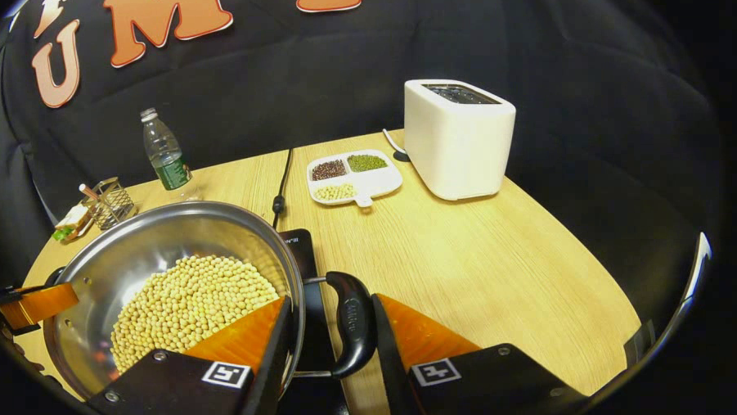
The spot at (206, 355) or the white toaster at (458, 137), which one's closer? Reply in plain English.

Of the white toaster at (458, 137) and the spot at (206, 355), the shallower in depth is the spot at (206, 355).

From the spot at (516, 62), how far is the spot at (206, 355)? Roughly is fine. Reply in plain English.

The real-world distance between the spot at (516, 62) and the spot at (206, 355) is approximately 93 centimetres.

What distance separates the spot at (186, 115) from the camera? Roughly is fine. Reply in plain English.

In this image, the depth of the spot at (186, 115) is roughly 52 centimetres.

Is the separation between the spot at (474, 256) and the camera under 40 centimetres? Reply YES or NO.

YES

